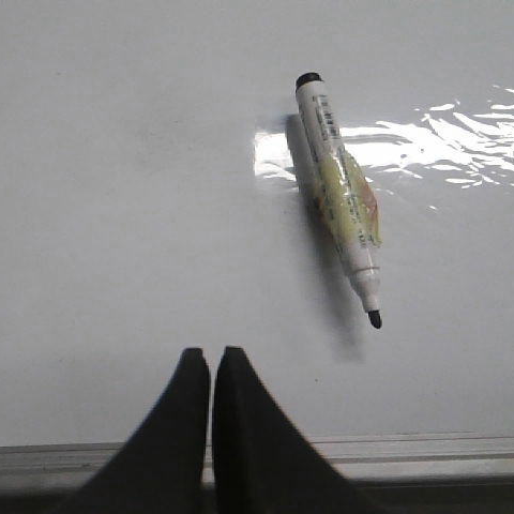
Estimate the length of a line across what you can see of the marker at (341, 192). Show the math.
Real size ≈ 10.8 cm
Endpoints: (297, 84), (378, 281)
Apparent size = √((378 - 297)² + (281 - 84)²) = 213 px
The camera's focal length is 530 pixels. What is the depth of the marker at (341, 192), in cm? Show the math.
Depth = focal length × real size / apparent size = 530 × 10.8 / 213 = 26.9 cm
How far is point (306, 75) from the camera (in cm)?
26.8
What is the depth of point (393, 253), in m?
0.261
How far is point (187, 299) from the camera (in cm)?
25.4
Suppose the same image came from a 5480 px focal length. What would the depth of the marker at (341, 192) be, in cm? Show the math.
Depth = focal length × real size / apparent size = 5480 × 10.8 / 213 = 277.9 cm
